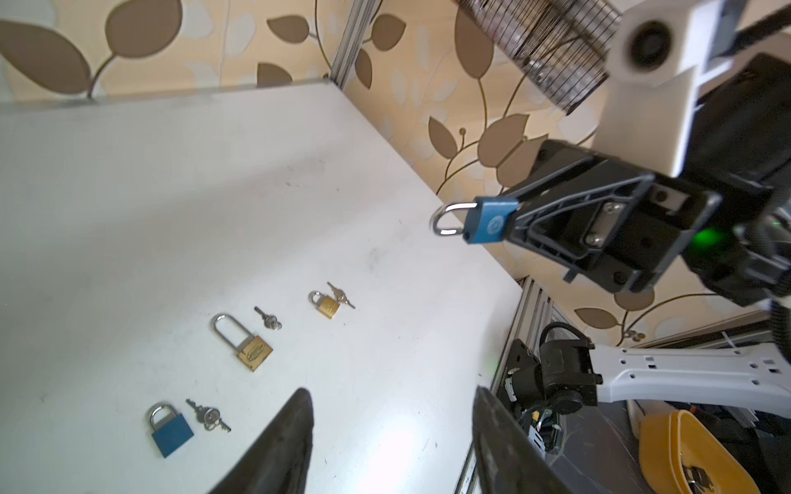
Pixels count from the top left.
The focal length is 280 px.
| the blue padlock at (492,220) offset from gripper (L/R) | 53 millimeters to the right |
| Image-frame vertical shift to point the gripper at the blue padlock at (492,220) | Up |
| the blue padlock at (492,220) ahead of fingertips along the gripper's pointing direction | 72 millimeters |
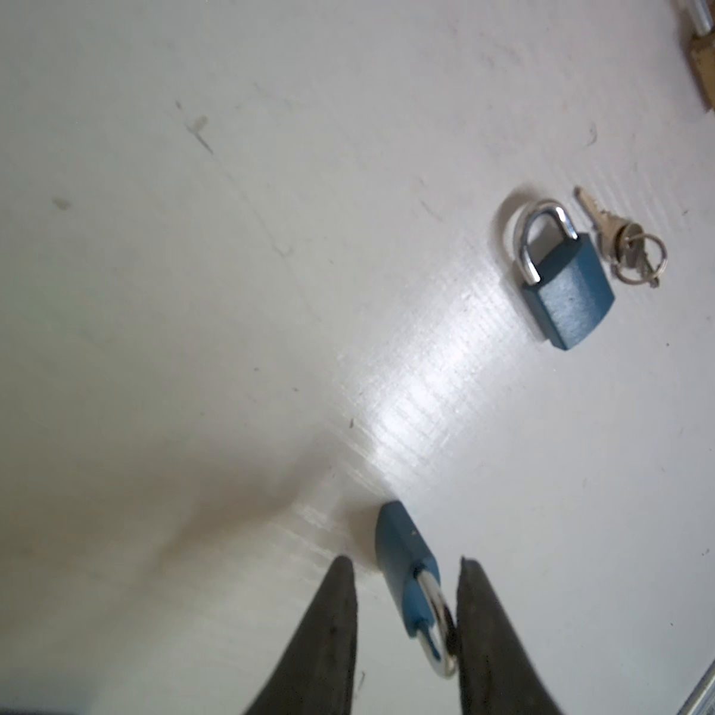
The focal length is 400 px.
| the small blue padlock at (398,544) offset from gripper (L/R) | 2 millimeters to the left |
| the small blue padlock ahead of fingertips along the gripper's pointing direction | 17 millimeters |
